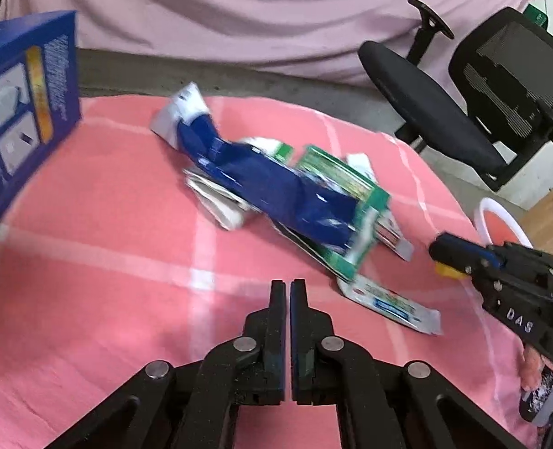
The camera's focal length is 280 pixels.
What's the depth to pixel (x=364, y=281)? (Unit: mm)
The depth is 163 mm.
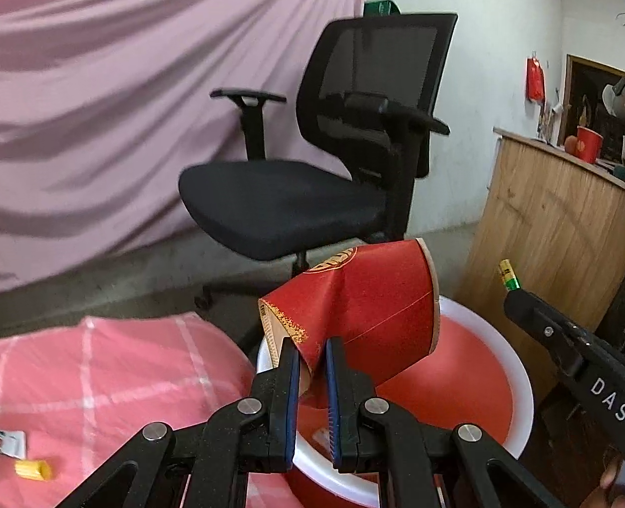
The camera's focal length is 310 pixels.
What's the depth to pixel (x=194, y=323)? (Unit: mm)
The depth is 308 mm.
